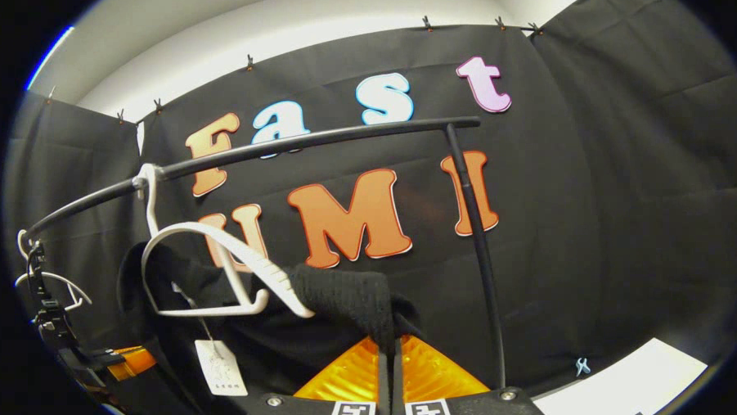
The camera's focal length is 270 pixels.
| depth reading for the spot at x=356, y=391 | 0.081 m |
| range to the spot at x=361, y=203 | 0.902 m |
| range to the spot at x=521, y=107 | 0.875 m |
| depth at the spot at x=512, y=287 | 0.842 m |
| viewer distance to the spot at x=572, y=84 | 0.799 m |
| depth to the spot at x=306, y=45 | 0.995 m |
| straight-line distance the spot at x=356, y=391 to the spot at x=361, y=203 | 0.828 m |
